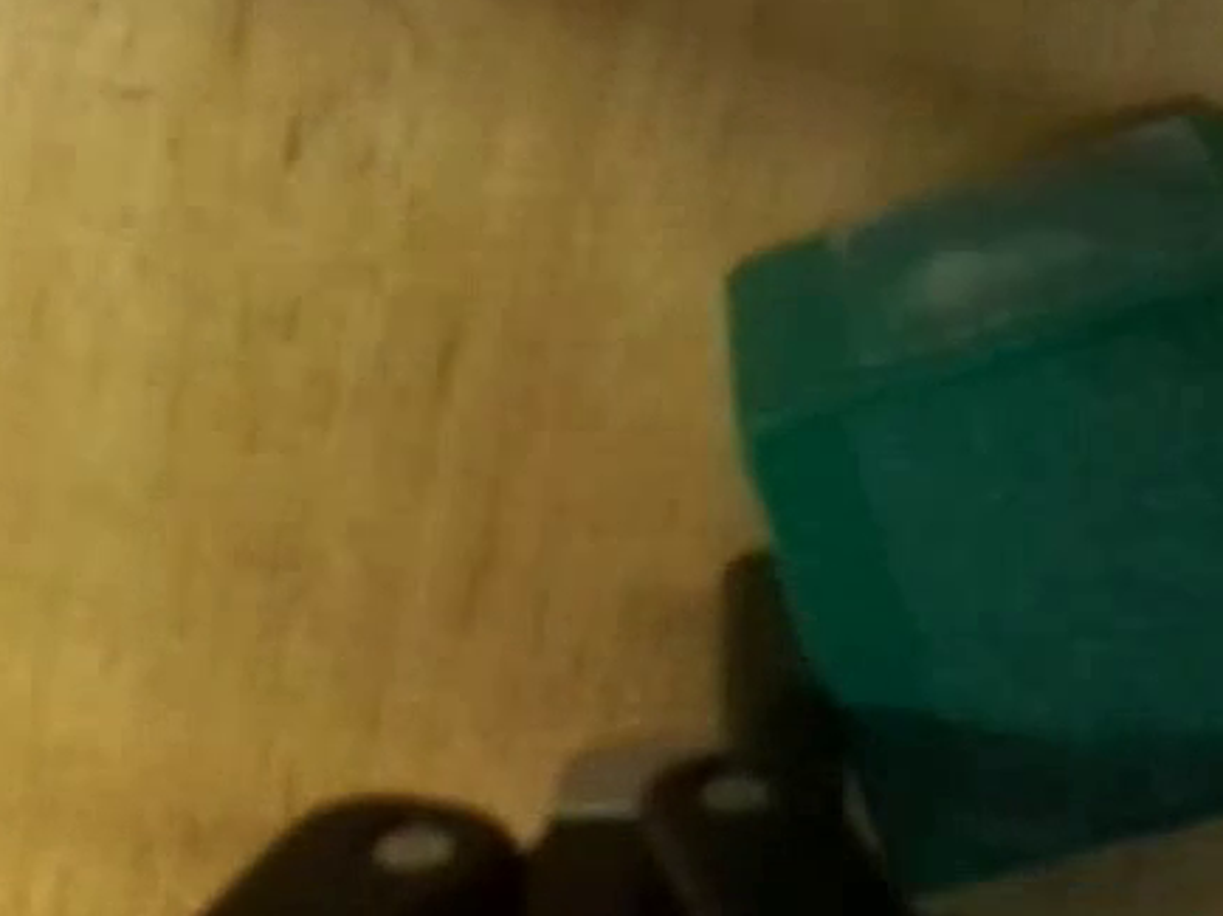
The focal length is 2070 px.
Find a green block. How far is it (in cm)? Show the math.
Location: (1089, 520)
Endpoints: (990, 181), (1164, 828)
Span in the image = √((1164 - 990)² + (828 - 181)²) = 670 px
Physical span ≈ 4.8 cm
Distance = focal length · physical span / span in the image = 2070 · 4.8 / 670 = 14.8 cm
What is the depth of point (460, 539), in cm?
18.6
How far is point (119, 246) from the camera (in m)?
0.178
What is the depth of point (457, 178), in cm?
17.3
